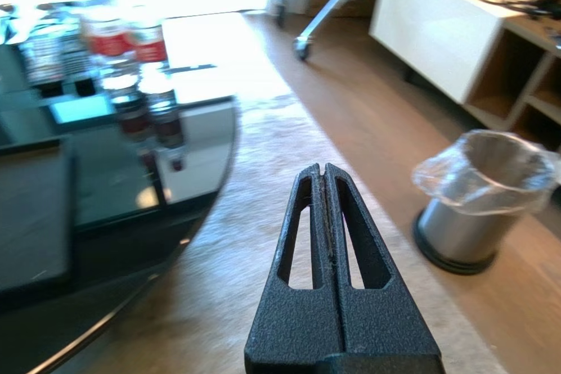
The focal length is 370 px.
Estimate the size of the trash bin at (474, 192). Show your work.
Real span ≈ 36.2 cm
Endpoints: (421, 250), (524, 139)
Apparent span = sqrt((524 - 421)^2 + (250 - 139)^2) = 151 px
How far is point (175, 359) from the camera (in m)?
0.78
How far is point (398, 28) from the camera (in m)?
1.54
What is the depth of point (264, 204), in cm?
107.1
